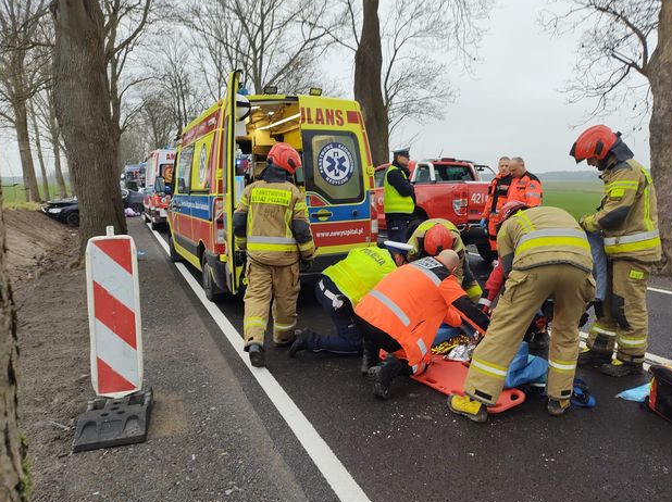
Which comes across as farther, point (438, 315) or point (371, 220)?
point (371, 220)

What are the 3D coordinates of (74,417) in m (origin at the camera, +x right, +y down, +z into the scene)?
(-1.77, 1.13, 3.29)

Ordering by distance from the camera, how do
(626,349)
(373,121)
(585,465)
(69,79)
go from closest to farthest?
1. (585,465)
2. (626,349)
3. (69,79)
4. (373,121)

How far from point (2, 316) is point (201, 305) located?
5106mm

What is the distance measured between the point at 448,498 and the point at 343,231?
3.80m

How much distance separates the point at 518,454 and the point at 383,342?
121cm

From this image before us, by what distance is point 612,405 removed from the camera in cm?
344

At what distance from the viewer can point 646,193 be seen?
3990 mm

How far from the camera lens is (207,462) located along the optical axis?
278 cm

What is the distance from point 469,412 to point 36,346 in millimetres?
4114

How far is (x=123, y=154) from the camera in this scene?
6274 cm

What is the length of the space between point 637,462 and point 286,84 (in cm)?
2854

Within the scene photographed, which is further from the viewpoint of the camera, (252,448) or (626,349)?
(626,349)

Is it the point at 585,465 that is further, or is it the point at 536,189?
the point at 536,189

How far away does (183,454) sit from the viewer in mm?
2860

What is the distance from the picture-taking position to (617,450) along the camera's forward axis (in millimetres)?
2882

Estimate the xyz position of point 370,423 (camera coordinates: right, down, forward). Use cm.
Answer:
(23, 114, 323)

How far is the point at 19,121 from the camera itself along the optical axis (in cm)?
2043

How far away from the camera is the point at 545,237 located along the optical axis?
3.15 m

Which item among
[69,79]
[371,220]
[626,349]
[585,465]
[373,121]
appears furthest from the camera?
[373,121]

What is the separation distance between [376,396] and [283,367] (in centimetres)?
100

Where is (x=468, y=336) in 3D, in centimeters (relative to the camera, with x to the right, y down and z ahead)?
(117, 76, 432)

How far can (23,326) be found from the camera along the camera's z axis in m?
5.41
